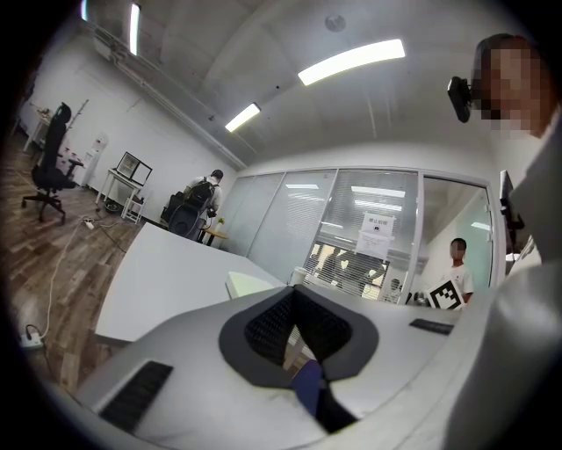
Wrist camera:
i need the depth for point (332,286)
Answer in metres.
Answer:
1.289
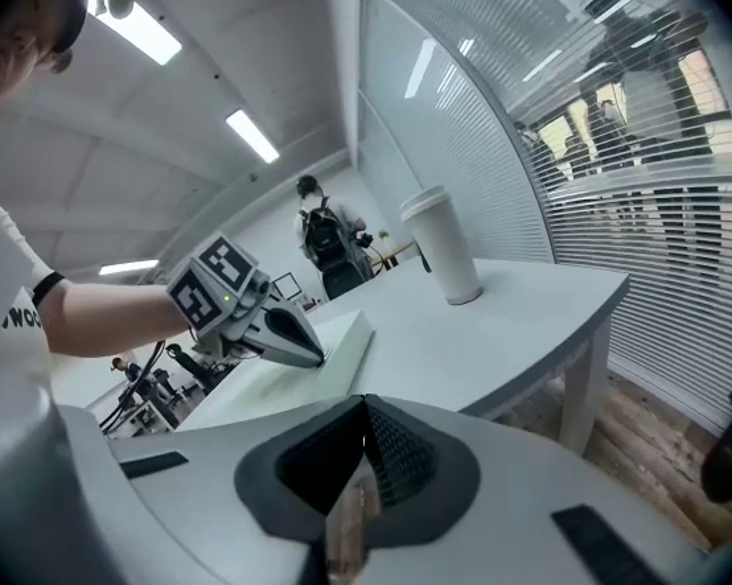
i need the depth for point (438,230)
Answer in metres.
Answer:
0.280
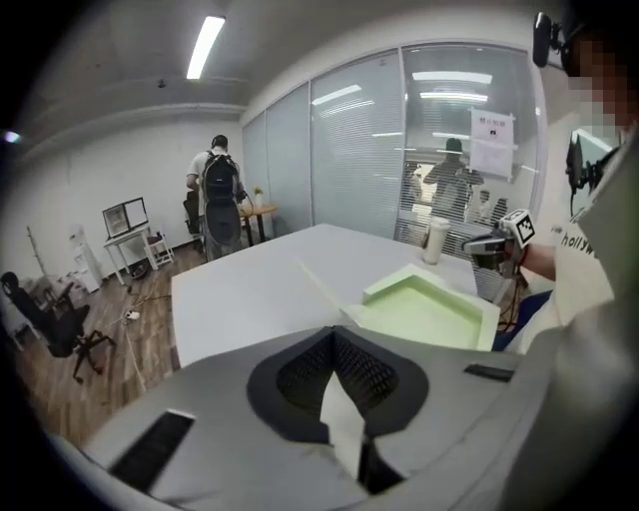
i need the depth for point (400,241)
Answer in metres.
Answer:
1.288
